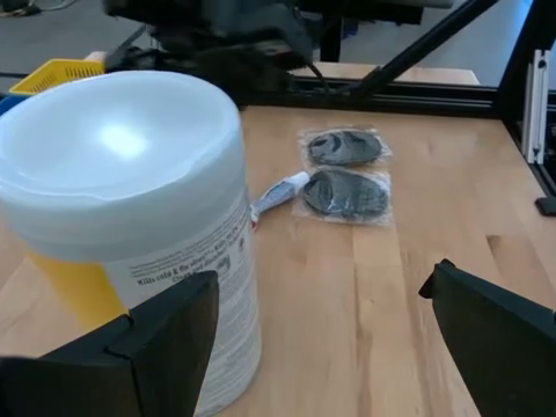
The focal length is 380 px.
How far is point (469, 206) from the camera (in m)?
0.429
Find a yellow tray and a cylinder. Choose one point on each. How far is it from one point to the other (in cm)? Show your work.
Yellow tray: at (59, 71), depth: about 57.3 cm
Cylinder: at (111, 163), depth: about 14.1 cm
Difference across the image: about 34.9 cm
Depth difference = 57.3 - 14.1 = 43.2 cm
Total distance = sqrt(difference across the image^2 + depth difference^2) = sqrt(34.9^2 + 43.2^2) = 55.5 cm
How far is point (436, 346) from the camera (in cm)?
30.8
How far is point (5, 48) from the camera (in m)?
2.838
